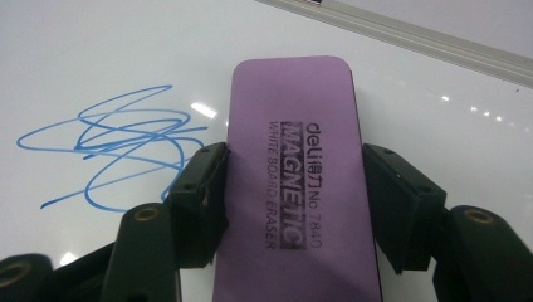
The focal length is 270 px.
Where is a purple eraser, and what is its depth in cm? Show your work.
Position in the image: (297, 254)
Edges: (226, 179), (363, 179)
Span in pixels = 363 - 226 = 137 px
Actual span ≈ 4.4 cm
Distance from the camera = focal length * actual span / span in pixels = 270 * 4.4 / 137 = 8.7 cm
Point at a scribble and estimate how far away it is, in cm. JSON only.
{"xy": [113, 139], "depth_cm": 14.1}
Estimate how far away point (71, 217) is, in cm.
12.6
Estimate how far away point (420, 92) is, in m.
0.14
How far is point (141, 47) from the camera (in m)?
0.17
